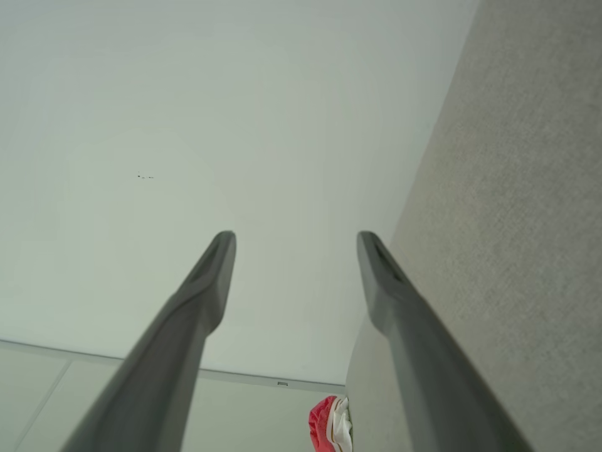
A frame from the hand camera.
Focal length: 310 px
Is pixel (x=163, y=78) further away from the camera than pixel (x=521, y=267)? Answer yes or no.
Answer:
Yes
Give the pixel coordinates of the garment. If it isn't there, say "n/a".
Answer:
(x=330, y=423)
